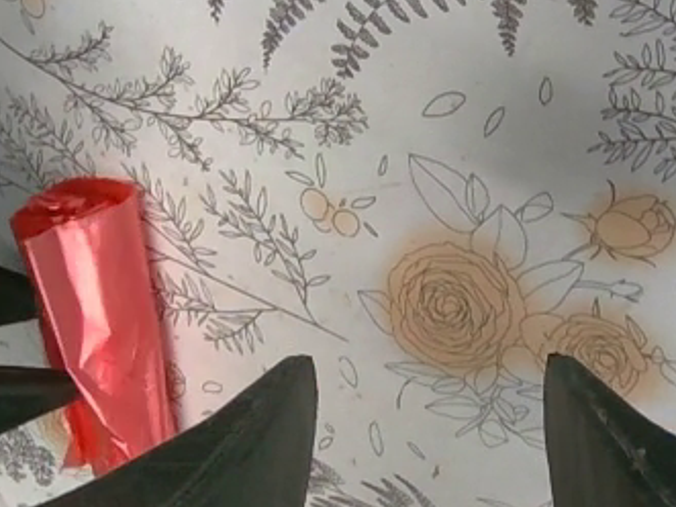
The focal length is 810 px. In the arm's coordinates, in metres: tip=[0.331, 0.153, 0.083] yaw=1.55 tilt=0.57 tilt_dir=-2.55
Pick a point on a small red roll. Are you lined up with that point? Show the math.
Small red roll: pixel (78, 232)
Where the gripper would land: (524, 242)
Gap right in the picture: about -0.127 m
Gap up in the picture: about -0.006 m
Picture right, in the arm's axes = (cos(yaw), sin(yaw)) = (cos(1.55), sin(1.55)) = (0.021, 1.000)
Picture up, in the arm's axes = (-sin(yaw), cos(yaw)) = (-1.000, 0.021)
Move = gap right * picture right + gap up * picture up = -0.127 * (0.021, 1.000) + (-0.006) * (-1.000, 0.021) = (0.003, -0.127) m
Goal = tip + move = (0.331, 0.153) + (0.003, -0.127) = (0.334, 0.026) m
Length of the move = sqrt(0.003^2 + (-0.127)^2) = 0.127 m
Lined up (within 0.02 m)? 0.127 >= 0.02, so no
